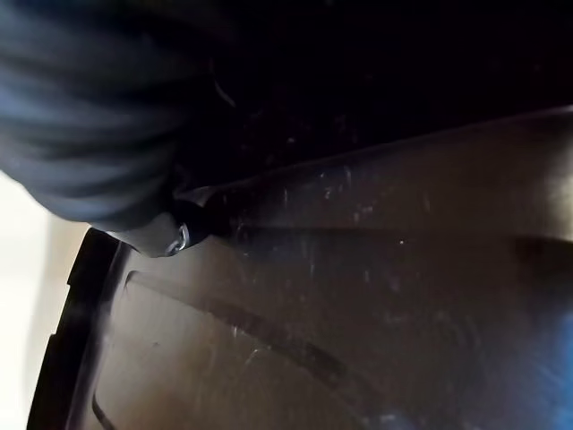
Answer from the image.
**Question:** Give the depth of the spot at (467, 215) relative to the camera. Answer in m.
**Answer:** 0.062m

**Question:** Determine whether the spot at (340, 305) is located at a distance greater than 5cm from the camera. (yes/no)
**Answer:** Yes

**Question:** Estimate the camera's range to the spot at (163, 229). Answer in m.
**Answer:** 0.093m

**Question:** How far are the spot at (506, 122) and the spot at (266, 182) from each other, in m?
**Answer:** 0.067m

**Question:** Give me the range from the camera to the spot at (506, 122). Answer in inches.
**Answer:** 2.4in

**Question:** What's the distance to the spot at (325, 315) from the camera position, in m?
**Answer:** 0.081m

